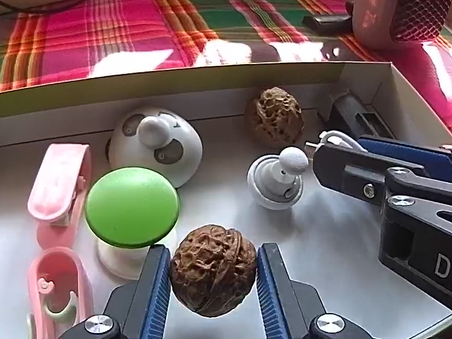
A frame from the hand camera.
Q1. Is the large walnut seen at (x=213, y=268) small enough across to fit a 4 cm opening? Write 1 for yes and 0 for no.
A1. 1

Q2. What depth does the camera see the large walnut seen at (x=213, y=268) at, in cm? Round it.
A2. ~11 cm.

